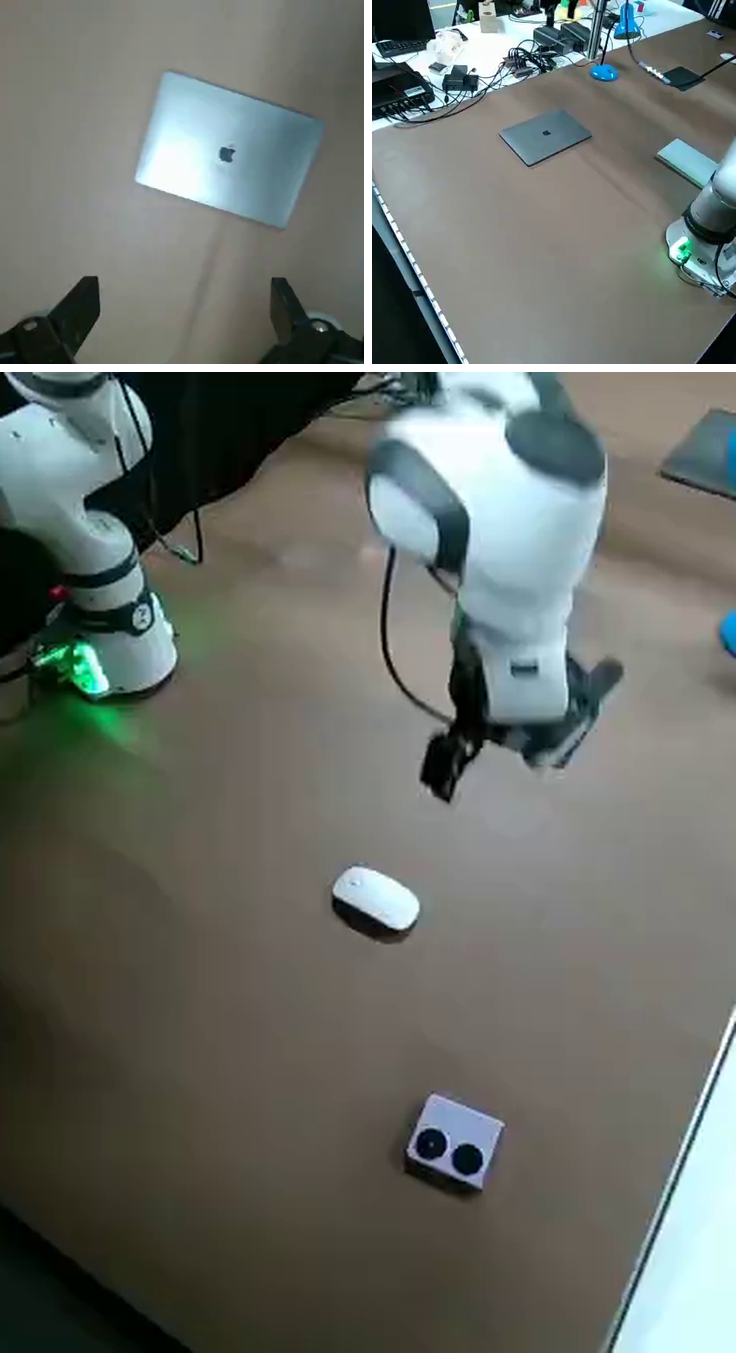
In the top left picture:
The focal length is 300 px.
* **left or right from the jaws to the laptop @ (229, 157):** right
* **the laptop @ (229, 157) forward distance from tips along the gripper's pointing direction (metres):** 0.407
